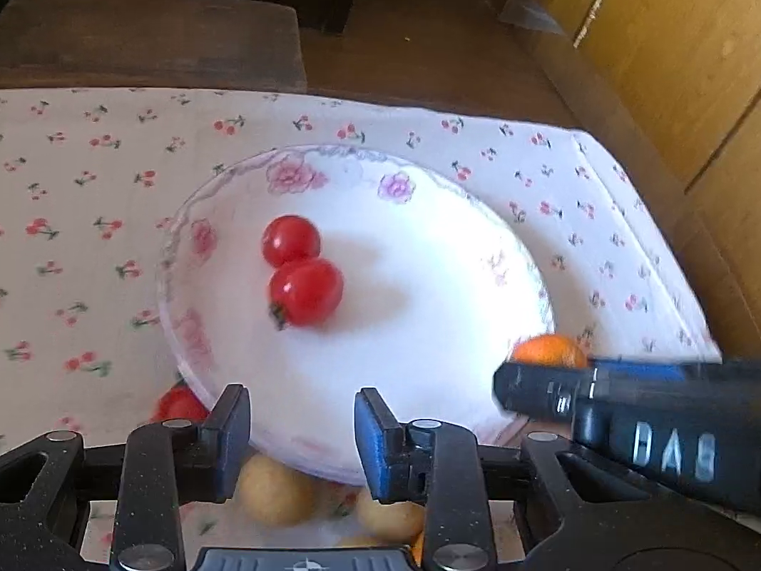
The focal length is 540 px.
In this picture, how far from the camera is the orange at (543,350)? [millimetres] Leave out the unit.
174

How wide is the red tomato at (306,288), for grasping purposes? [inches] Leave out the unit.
1.3

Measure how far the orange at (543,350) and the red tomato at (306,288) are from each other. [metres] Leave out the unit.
0.103

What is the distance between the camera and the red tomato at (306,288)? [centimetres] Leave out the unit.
23.0

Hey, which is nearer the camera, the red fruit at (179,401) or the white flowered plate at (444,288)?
red fruit

